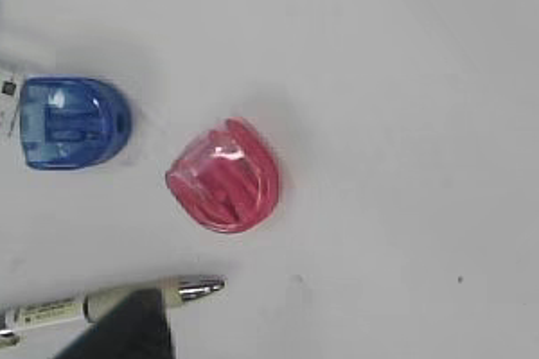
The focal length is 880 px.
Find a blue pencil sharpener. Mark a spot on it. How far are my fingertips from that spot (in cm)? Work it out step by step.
Where the fingertips would meet: at (395, 310), depth ≈ 12.1 cm
Blue pencil sharpener: at (74, 115), depth ≈ 34.2 cm
Forward = object depth − fingertip depth = 34.2 − 12.1 = 22.1 cm
Right of the fingertips ≈ -12.6 cm
Down from the fingertips ≈ -2.9 cm
Total distance = √(forward² + right² + down²) = √(22.1² + (-12.6)² + (-2.9)²) = 25.6 cm
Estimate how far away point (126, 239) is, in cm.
36.0
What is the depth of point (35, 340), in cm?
36.5
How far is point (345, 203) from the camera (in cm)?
35.1
